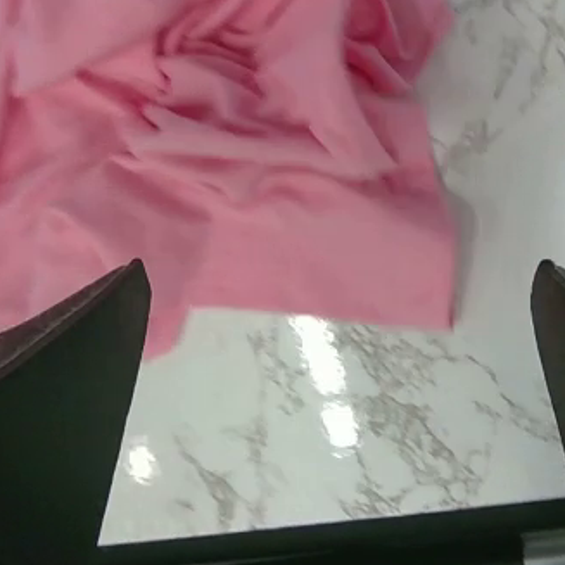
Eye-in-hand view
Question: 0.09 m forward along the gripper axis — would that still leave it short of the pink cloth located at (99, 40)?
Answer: yes

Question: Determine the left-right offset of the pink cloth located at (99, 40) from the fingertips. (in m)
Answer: 0.097 m to the left to line up with the pink cloth located at (99, 40).

